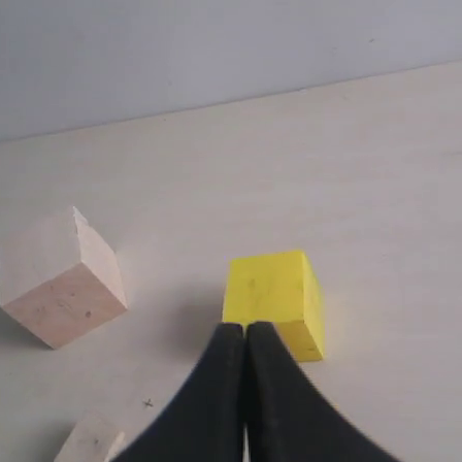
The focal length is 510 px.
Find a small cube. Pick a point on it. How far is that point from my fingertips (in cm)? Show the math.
Where the fingertips would meet: at (245, 362), depth ≈ 12.0 cm
Small cube: at (60, 275), depth ≈ 42.4 cm
Ahead = object depth − fingertip depth = 42.4 − 12.0 = 30.4 cm
Right of the fingertips ≈ -15.0 cm
Down from the fingertips ≈ 1.3 cm
Total distance = √(ahead² + right² + down²) = √(30.4² + (-15.0)² + 1.3²) = 33.9 cm
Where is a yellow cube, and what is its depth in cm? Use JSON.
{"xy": [271, 288], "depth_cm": 36.8}
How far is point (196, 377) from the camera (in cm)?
9.0
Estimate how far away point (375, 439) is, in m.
0.337
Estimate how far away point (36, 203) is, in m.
0.654
